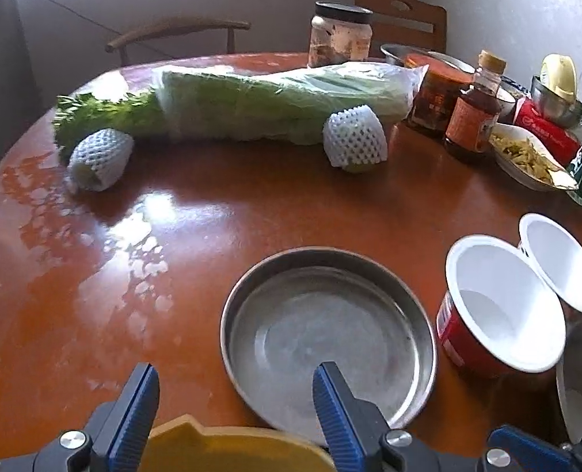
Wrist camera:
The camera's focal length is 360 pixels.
How far away does the spot at pixel <451, 75> sit from the point where this was shot (meters)? Digits only. 0.407
Give me the depth of the spot at pixel <448, 38>. (Unit: meters) Digits only. 1.175
Is it the spot at pixel <283, 199> or the spot at pixel <175, 272> that's closer to the camera? spot at pixel <175, 272>
Which is closer: the tabletop at <59, 303>, the spot at pixel <244, 423>? spot at pixel <244, 423>
How far back from the lens is the spot at pixel <102, 226> (meters)? Digits only. 0.271
Tell me how far into the scene the spot at pixel <154, 183> sits, measured from the camera. (Unit: meters) Digits only. 0.318
